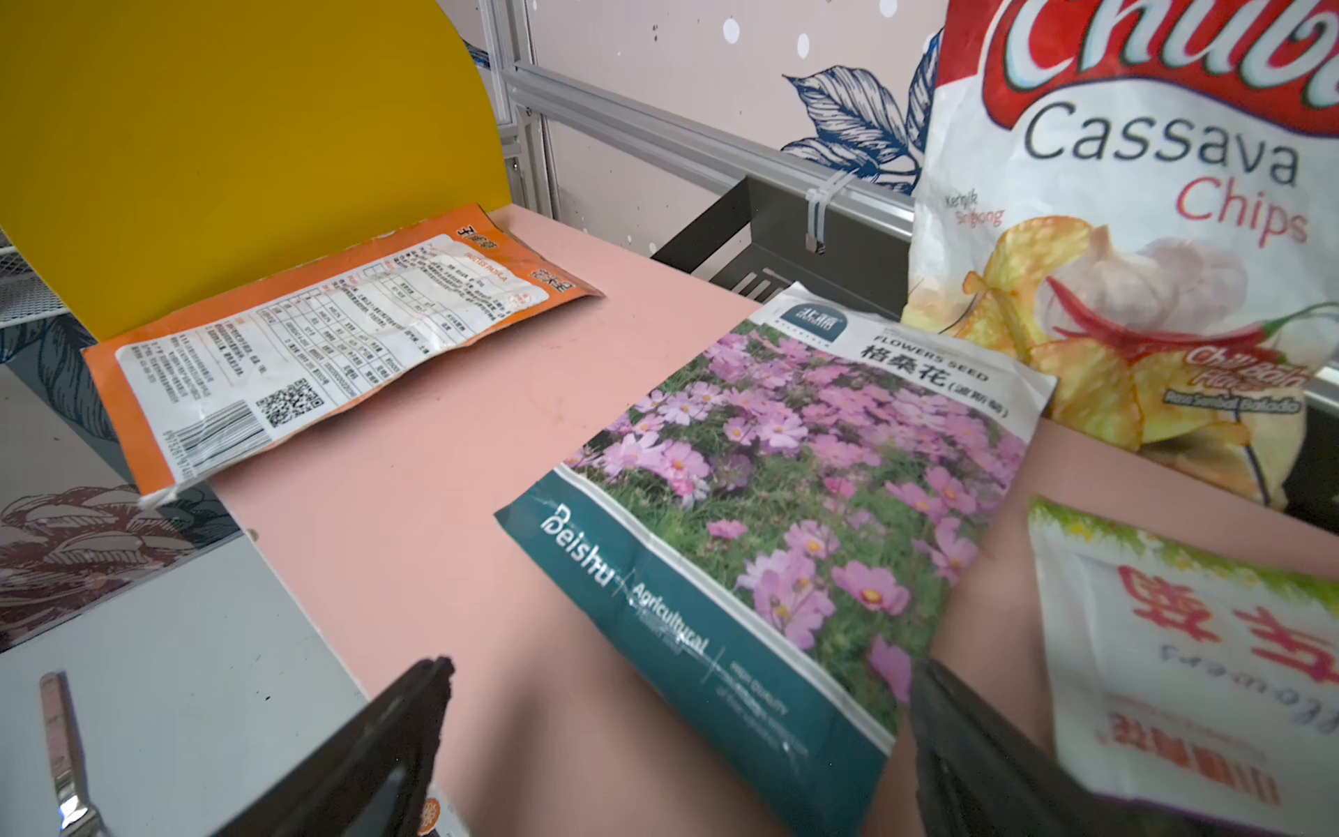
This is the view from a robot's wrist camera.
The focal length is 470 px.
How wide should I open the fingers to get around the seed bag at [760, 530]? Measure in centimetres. 11.2 centimetres
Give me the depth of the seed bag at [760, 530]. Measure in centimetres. Estimated at 12.8 centimetres.
